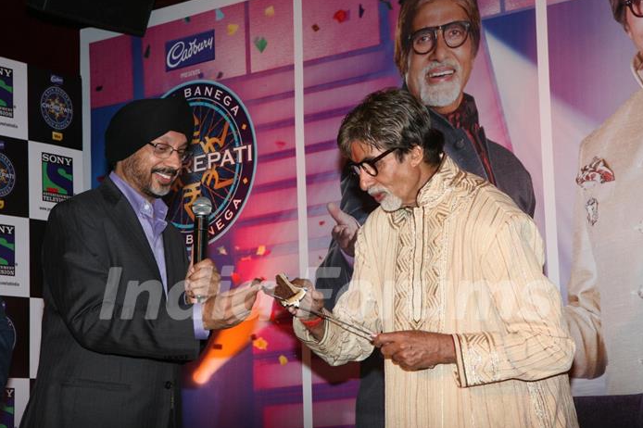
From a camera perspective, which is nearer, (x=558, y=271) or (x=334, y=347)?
(x=334, y=347)

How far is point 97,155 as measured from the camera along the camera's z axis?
19.8 ft

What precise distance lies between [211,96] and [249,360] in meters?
1.70

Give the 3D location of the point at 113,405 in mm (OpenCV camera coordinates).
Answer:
(-753, 692, 3158)

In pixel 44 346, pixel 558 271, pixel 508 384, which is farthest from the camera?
pixel 558 271

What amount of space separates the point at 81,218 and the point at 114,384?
0.63 m

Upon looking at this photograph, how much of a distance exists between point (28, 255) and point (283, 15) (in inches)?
85.8

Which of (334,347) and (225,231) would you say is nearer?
(334,347)

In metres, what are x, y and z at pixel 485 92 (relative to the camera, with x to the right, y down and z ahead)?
(0.86, -0.64, 4.58)

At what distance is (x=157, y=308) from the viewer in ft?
10.2

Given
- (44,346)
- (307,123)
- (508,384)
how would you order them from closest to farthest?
(508,384) < (44,346) < (307,123)

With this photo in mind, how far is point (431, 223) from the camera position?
2.90 m

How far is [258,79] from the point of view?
5.42 meters

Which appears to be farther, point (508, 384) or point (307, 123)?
point (307, 123)

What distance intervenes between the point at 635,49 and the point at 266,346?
102 inches

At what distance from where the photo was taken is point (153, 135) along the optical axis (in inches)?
137

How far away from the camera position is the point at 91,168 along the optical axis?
604 cm

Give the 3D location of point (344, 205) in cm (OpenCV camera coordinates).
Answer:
(13, -5, 493)

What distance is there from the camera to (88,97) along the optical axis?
20.1ft

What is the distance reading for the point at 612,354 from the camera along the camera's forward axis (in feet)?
13.3

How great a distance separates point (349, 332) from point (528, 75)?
82.0 inches

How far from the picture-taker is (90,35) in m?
6.17

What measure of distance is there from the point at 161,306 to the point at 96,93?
3287mm
